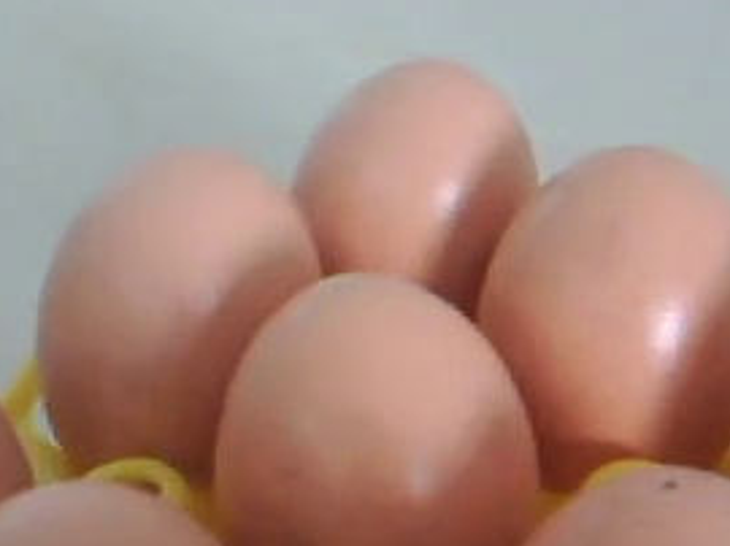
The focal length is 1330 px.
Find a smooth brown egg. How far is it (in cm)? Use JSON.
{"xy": [174, 268], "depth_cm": 17.8}
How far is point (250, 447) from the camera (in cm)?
15.7
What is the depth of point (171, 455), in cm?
17.7
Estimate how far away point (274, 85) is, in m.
0.356
